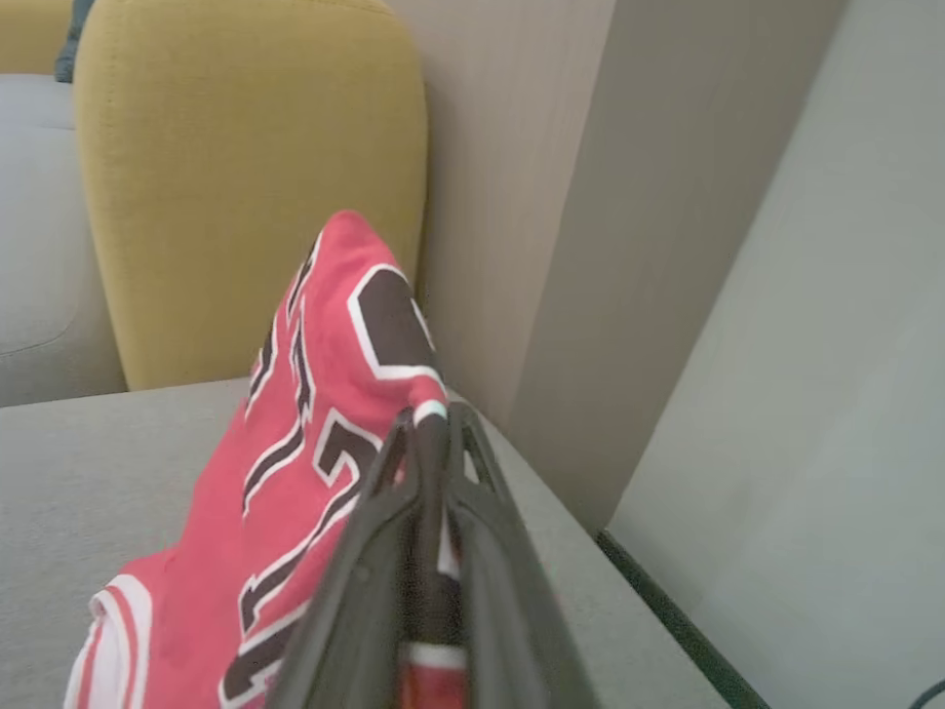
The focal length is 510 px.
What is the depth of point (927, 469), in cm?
37.3
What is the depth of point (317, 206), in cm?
45.6
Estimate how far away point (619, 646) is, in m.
0.275
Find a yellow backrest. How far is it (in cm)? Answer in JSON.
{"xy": [248, 86], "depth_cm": 39.2}
